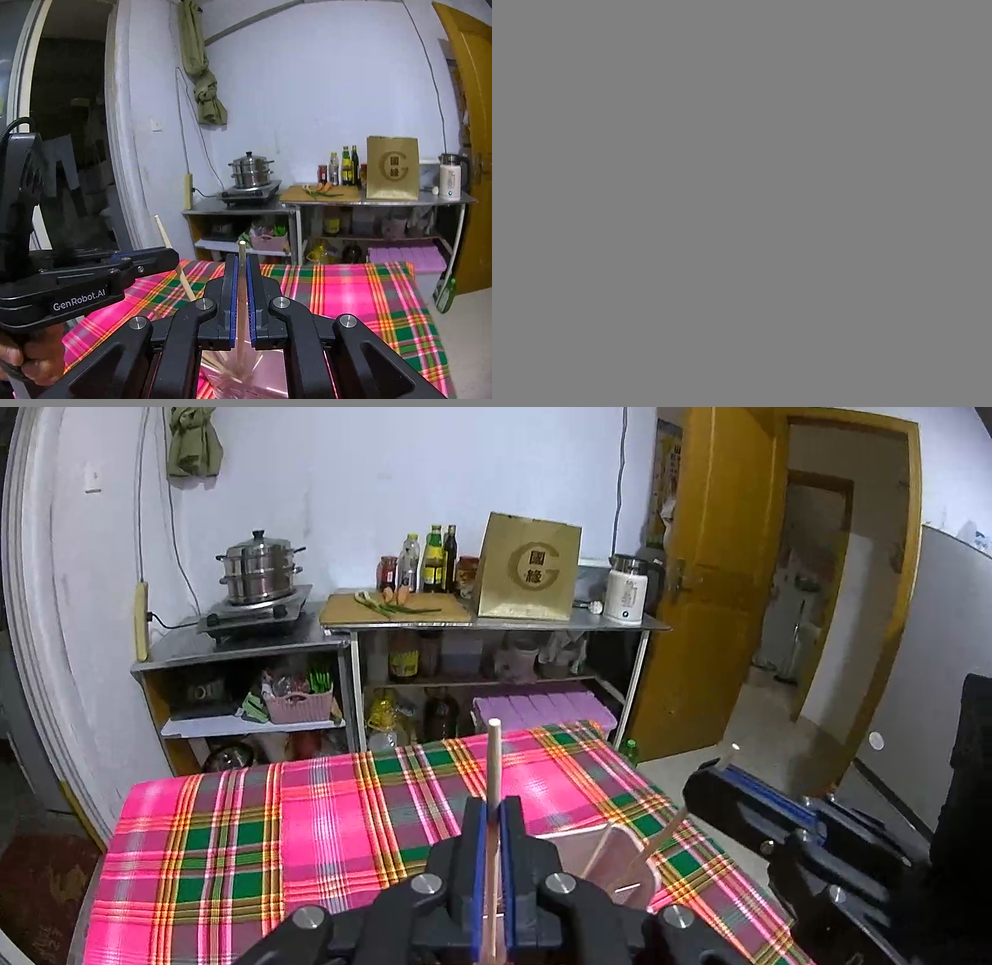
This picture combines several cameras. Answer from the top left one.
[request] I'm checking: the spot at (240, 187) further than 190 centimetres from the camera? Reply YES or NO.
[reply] NO.
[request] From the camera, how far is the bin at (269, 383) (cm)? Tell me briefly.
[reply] The range from the camera to the bin at (269, 383) is 16.1 centimetres.
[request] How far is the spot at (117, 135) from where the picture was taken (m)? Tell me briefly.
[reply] The range from the camera to the spot at (117, 135) is 1.017 metres.
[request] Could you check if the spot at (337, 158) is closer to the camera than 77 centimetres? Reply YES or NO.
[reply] NO.
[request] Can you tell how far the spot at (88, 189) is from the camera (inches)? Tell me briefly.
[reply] Along the camera's viewing axis, the spot at (88, 189) is 88.4 inches out.
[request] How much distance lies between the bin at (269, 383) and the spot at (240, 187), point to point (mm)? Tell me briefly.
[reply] The distance of the bin at (269, 383) from the spot at (240, 187) is about 1216 millimetres.
